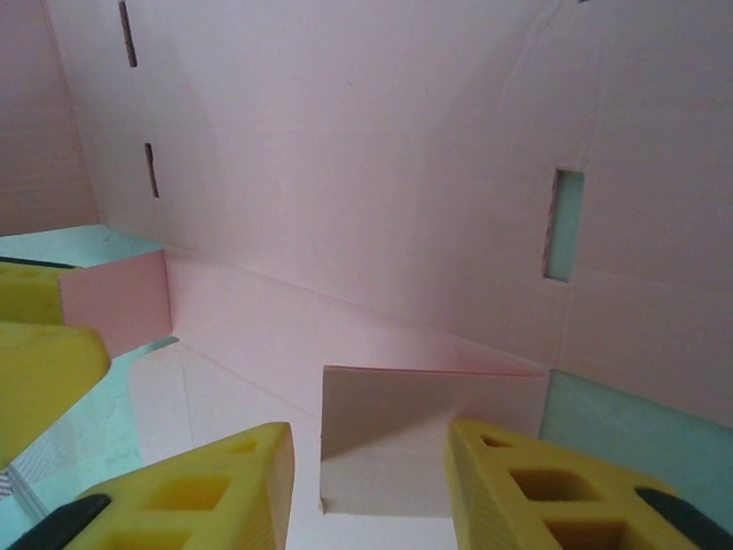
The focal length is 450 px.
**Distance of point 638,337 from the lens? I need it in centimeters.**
around 7.7 centimeters

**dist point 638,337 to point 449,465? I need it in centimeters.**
around 4.3 centimeters

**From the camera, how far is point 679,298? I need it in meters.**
around 0.072 meters

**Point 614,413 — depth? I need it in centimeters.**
around 8.3 centimeters

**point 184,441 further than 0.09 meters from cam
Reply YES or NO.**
YES

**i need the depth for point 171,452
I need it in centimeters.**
around 22.7 centimeters

